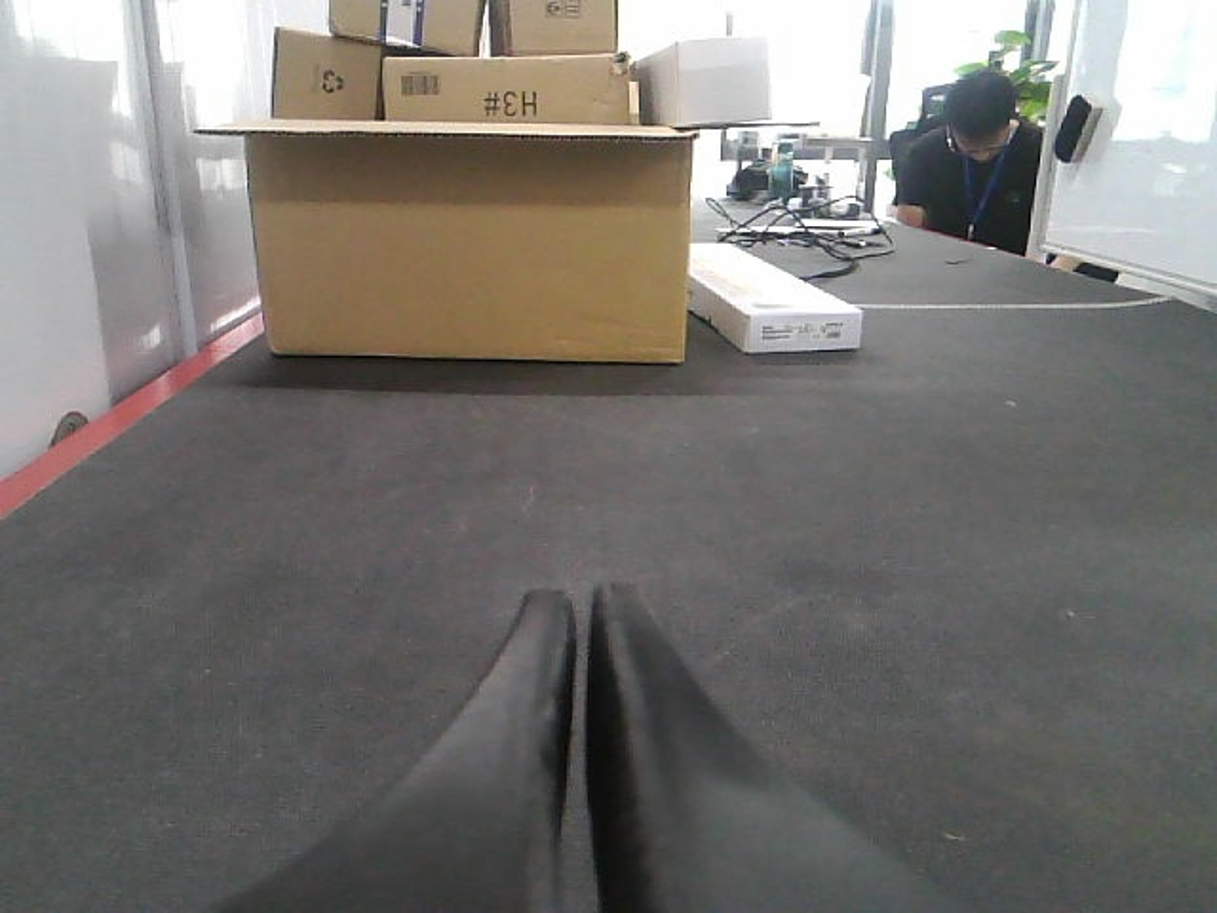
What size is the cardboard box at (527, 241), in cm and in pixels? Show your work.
True size ≈ 43.5 cm
Edge pixels: (255, 236), (687, 245)
Apparent size = √((687 - 255)² + (245 - 236)²) = 432 px
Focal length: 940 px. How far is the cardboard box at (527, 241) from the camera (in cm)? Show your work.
Depth = focal length × true size / apparent size = 940 × 43.5 / 432 = 94.7 cm
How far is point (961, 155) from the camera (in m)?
2.680
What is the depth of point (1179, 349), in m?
1.086
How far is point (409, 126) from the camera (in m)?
0.876
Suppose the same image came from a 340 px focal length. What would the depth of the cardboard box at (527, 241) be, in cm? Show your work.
Depth = focal length × true size / apparent size = 340 × 43.5 / 432 = 34.2 cm
